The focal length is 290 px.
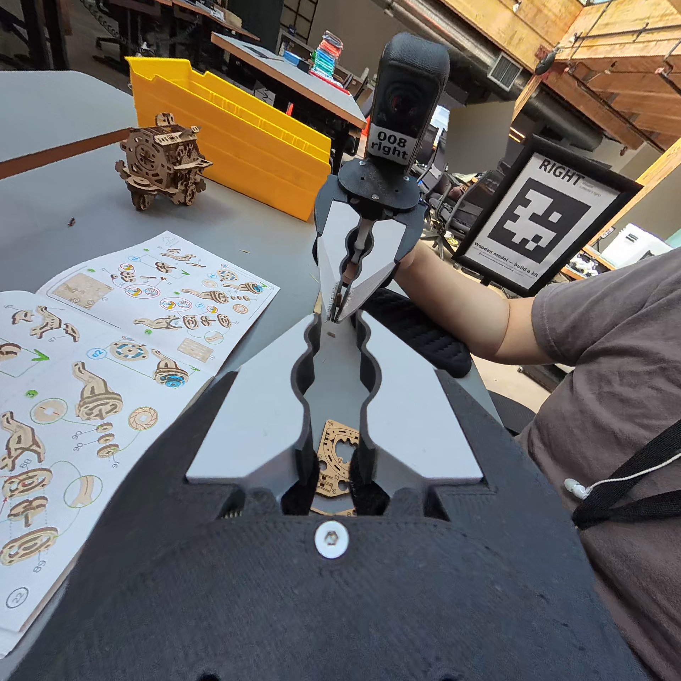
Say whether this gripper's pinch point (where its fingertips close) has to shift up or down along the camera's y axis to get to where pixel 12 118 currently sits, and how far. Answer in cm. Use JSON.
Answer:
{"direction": "up", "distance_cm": 25.3}

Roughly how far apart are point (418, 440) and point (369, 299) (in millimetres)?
325

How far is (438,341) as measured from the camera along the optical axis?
0.387 m

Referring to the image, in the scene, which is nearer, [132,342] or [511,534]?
[511,534]

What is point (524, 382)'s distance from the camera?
2.062m

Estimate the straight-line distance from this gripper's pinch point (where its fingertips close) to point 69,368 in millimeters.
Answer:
168

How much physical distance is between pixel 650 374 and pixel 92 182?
614mm

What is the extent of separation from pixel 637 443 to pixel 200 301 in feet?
1.372

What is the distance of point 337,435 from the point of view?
0.238 metres

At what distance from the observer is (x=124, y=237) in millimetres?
291

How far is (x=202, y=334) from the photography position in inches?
9.58

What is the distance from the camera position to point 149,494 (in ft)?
0.200

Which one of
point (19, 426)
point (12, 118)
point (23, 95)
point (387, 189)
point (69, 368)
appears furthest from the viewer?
point (23, 95)

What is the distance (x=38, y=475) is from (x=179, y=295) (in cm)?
16.1

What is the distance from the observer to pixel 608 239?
4.148 meters

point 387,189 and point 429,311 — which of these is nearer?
point 387,189

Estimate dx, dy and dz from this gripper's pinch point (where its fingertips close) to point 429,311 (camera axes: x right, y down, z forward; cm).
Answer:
(12.6, -2.7, 25.0)

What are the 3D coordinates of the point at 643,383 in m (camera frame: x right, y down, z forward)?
(0.286, 0.041, 0.269)

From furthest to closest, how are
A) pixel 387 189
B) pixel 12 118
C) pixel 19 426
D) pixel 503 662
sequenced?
1. pixel 12 118
2. pixel 387 189
3. pixel 19 426
4. pixel 503 662

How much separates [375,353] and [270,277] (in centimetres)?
28.1

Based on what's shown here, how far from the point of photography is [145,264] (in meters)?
0.273

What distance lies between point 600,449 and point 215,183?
1.989 ft

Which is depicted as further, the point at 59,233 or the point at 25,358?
the point at 59,233

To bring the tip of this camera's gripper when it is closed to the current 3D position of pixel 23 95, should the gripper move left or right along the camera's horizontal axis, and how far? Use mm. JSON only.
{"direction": "left", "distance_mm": 432}

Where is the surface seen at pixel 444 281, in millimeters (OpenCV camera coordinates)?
(138, -78, 379)

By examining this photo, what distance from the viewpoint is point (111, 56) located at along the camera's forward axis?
10.187 ft

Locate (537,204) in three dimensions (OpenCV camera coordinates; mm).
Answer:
(471, -325, 684)
